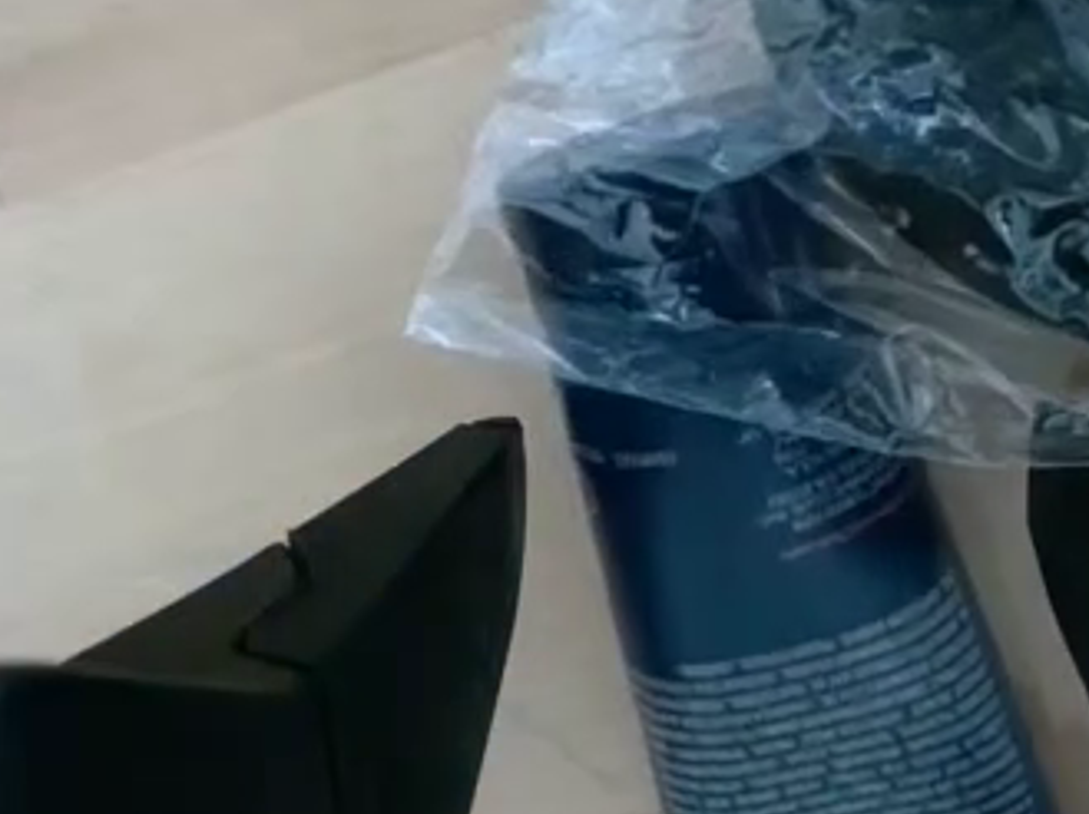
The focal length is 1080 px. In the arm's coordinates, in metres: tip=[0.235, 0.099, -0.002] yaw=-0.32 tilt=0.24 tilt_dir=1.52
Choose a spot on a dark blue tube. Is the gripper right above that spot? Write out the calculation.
Dark blue tube: at (759, 574)
Where the gripper would land: (770, 439)
Offset right in the picture: about -0.002 m
Offset up in the picture: about -0.008 m
Picture right, in the arm's axes = (cos(yaw), sin(yaw)) = (cos(-0.32), sin(-0.32)) = (0.949, -0.315)
Picture up, in the arm's axes = (-sin(yaw), cos(yaw)) = (0.315, 0.949)
Move = offset right * picture right + offset up * picture up = -0.002 * (0.949, -0.315) + (-0.008) * (0.315, 0.949) = (-0.004, -0.007) m
Target = tip + move = (0.235, 0.099) + (-0.004, -0.007) = (0.231, 0.092) m
Length of the move = sqrt((-0.004)^2 + (-0.007)^2) = 0.008 m
Lined up (within 0.02 m)? 0.008 < 0.02, so yes
